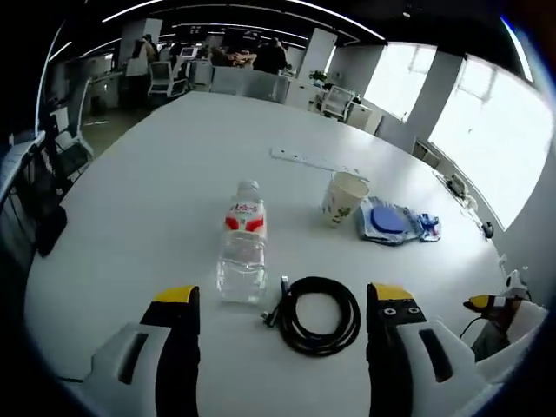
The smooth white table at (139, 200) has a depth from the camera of 235 mm.
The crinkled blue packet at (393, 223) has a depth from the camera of 360 mm.
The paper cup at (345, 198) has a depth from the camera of 266 mm.
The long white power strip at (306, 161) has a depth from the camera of 462 mm.
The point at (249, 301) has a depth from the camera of 180 mm.
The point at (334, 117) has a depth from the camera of 3024 mm.
